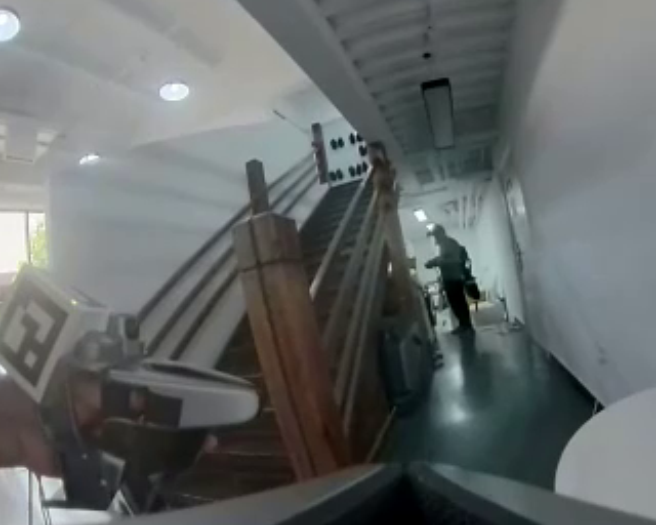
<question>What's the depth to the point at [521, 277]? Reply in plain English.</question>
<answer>Roughly 3.14 meters from the viewpoint.</answer>
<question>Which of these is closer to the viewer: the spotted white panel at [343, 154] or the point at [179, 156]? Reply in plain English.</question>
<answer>The point at [179, 156] is nearer.</answer>
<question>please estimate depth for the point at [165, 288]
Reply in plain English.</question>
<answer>About 2.26 meters from the camera.</answer>
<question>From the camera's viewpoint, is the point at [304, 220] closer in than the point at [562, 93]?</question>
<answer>No</answer>
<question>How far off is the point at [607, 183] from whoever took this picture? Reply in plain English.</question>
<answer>Depth: 0.96 meters.</answer>
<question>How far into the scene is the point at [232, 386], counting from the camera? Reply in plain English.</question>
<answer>Depth: 0.20 meters.</answer>
